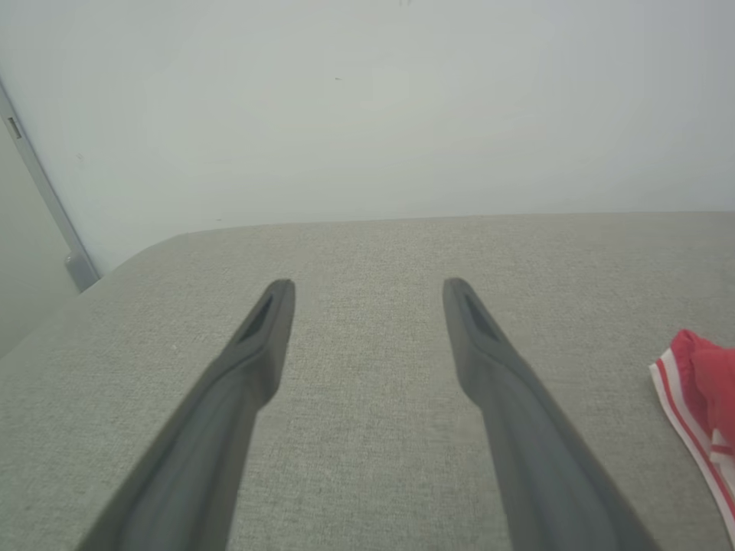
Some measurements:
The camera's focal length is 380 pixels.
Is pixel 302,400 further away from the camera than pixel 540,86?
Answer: No.
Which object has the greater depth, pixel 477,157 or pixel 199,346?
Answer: Pixel 477,157.
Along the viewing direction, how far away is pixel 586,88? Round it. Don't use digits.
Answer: Fifty-three centimetres.
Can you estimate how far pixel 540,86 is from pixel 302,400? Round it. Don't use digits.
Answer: Fifty-six centimetres.
